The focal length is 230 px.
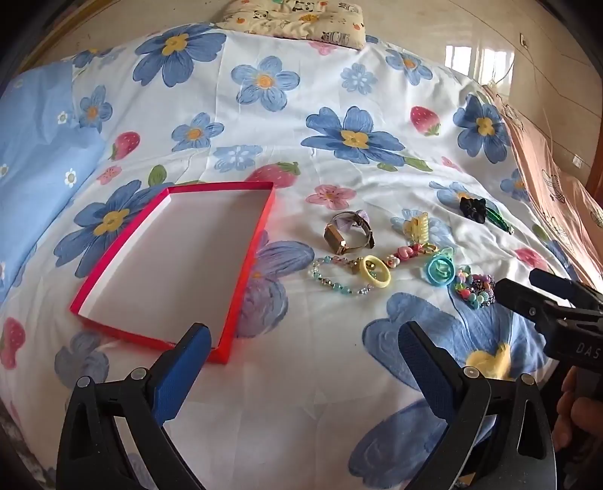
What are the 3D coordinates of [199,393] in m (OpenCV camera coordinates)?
(-0.077, 0.099, 0.136)

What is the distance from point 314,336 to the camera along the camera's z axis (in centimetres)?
18.5

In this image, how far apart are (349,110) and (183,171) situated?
0.479 metres

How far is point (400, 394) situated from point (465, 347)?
0.276ft

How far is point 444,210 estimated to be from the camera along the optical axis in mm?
352

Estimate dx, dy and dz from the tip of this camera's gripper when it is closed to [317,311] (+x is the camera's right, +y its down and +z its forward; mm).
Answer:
(11, 14, 75)

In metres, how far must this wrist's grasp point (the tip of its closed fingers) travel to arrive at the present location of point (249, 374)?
0.071

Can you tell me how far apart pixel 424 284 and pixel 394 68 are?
0.696 meters

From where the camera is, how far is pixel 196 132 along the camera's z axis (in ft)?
1.632

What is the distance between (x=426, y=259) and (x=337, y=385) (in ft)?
0.634

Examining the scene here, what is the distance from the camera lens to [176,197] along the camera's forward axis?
376 millimetres

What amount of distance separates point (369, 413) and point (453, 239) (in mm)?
289

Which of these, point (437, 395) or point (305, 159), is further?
point (305, 159)

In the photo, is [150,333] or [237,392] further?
[150,333]

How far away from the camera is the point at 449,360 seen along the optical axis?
7.1 cm

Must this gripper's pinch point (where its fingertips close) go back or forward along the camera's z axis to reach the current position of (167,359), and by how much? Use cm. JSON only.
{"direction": "back", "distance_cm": 5.8}

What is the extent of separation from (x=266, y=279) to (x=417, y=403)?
0.605 ft

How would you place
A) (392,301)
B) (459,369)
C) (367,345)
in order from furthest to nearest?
(392,301), (367,345), (459,369)

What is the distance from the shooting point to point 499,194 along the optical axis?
532mm

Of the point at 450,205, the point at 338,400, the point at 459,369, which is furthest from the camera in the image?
the point at 450,205

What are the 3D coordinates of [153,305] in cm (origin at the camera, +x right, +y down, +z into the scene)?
(-16.6, 5.2, 21.1)

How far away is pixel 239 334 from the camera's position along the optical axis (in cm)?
18.8

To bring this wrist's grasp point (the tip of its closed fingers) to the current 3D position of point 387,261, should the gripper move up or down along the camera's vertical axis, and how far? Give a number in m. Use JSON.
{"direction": "up", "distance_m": 0.031}

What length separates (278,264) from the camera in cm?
25.6

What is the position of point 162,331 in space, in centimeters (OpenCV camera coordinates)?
(-14.1, 7.2, 18.9)

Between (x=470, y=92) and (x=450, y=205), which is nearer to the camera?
(x=450, y=205)

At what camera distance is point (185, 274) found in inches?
9.69
